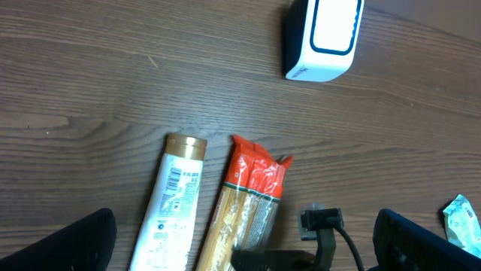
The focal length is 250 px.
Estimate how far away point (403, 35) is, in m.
0.48
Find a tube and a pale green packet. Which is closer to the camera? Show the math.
Tube: pixel (164, 240), depth ~ 28.5 cm
Pale green packet: pixel (463, 230), depth ~ 48.3 cm
Compare the depths: 28.5 < 48.3
Closer to the camera: tube
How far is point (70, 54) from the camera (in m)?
0.29
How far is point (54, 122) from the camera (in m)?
0.28
